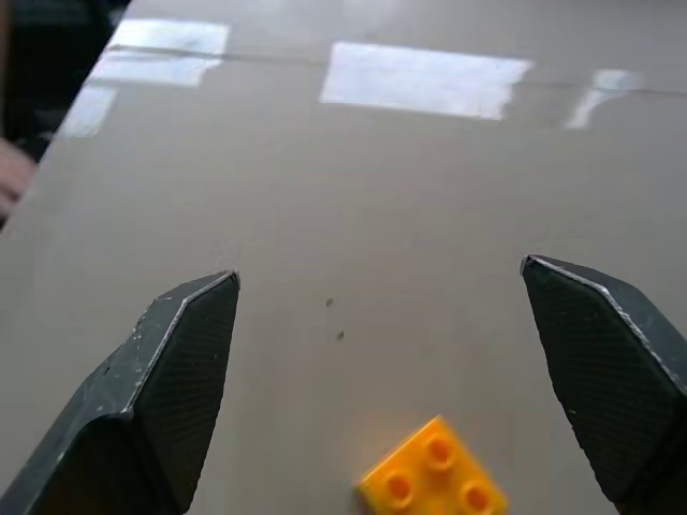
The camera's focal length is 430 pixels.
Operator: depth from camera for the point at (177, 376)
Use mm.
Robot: 66 mm.
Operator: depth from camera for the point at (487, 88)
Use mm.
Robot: 275 mm.
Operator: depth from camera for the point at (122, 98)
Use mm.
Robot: 270 mm.
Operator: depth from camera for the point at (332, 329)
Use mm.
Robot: 169 mm.
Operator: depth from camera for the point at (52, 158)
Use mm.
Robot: 241 mm.
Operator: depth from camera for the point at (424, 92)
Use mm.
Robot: 272 mm.
